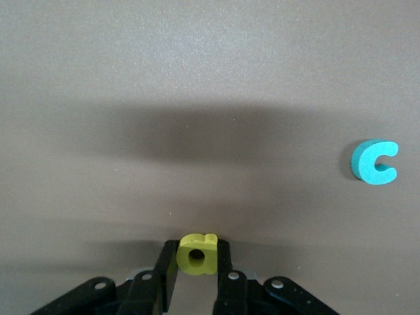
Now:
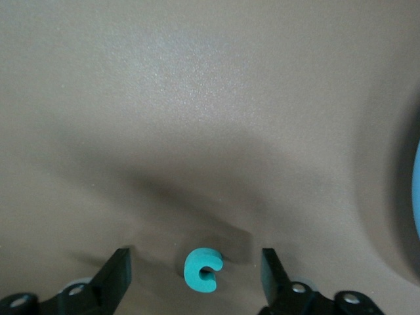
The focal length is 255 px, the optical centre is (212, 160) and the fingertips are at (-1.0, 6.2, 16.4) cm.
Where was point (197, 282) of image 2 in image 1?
[374, 175]
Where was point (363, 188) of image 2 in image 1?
out of view
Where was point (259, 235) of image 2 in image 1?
out of view
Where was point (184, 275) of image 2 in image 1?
[360, 172]
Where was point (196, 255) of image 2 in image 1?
[366, 148]
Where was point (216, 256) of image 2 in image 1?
[387, 141]
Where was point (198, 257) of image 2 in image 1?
[369, 149]
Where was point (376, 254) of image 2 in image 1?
out of view
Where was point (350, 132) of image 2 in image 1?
out of view
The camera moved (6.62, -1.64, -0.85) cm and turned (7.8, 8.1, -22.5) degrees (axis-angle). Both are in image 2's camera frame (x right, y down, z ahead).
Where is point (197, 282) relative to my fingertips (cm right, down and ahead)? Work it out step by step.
Same point in image 1: (374, 175)
Lens distortion: small
Without the rotation = (374, 175) rotated by (-7.8, -8.1, 22.5) degrees = (309, 259)
Shift in x = 309 - 197 = 112 px
Pixels from centre = 309 - 212 = 97 px
Depth = (focal length * move right - pixels from centre * move ahead) / shift = (255 * 6.62 - 97 * (-0.85)) / 112 = (1688.1 - (-82.45)) / 112 = 1770.55 / 112 = 15.8 cm
Right of the camera = (x - centre x) * depth / focal length = (197 - 212) * 15.8 / 255 = -0.9 cm
Down from the camera = (y - centre y) * depth / focal length = (282 - 160) * 15.8 / 255 = 7.6 cm
Offset = (right, down, depth) - fingertips = (-0.9, 7.6, 15.8) - (-1.0, 6.2, 16.4) = (0.1, 1.4, -0.6) cm
Is that point where the fingertips would close? maybe
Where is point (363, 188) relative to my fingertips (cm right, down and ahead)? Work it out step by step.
Same point in image 1: out of view, so can't triangulate
Depth: about 16.1 cm
Right of the camera: about 9.7 cm
Down from the camera: about 1.8 cm
Offset = (right, down, depth) - fingertips = (9.7, 1.8, 16.1) - (-1.0, 6.2, 16.4) = (10.7, -4.4, -0.3) cm
Is that point where the fingertips would close? no
